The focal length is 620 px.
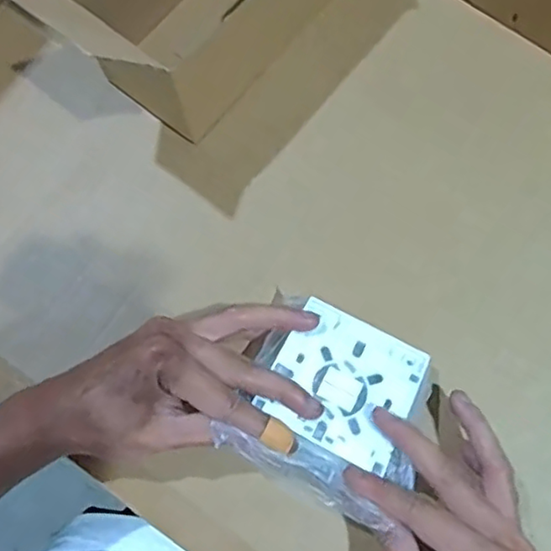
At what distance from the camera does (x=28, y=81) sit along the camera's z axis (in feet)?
1.570

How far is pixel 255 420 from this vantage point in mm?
348

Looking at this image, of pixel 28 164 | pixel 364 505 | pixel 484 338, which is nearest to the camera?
pixel 364 505

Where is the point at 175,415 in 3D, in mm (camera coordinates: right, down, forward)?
(-57, 80, 353)

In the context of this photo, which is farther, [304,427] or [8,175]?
[8,175]

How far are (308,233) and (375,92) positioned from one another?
0.121 metres

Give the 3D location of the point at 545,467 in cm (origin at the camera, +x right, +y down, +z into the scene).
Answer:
(17.6, 12.5, 40.2)

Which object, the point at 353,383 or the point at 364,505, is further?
the point at 353,383

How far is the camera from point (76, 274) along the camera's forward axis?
0.442 m

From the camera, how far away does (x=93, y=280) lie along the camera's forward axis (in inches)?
17.28

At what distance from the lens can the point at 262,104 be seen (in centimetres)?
46.5

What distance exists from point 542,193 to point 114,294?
1.034ft

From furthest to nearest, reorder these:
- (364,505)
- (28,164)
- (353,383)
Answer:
(28,164)
(353,383)
(364,505)

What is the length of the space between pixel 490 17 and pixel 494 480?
34.0 cm

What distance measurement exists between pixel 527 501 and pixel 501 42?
331mm

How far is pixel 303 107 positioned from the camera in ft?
1.526

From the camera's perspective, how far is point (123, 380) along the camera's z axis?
1.122 feet

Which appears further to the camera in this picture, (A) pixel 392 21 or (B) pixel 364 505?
(A) pixel 392 21

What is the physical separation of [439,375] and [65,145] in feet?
1.052

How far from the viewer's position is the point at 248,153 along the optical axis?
0.455m

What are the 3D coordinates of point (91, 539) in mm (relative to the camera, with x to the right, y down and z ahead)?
(-138, 198, 467)

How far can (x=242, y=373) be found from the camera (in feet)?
1.183

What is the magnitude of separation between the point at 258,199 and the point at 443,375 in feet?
0.586
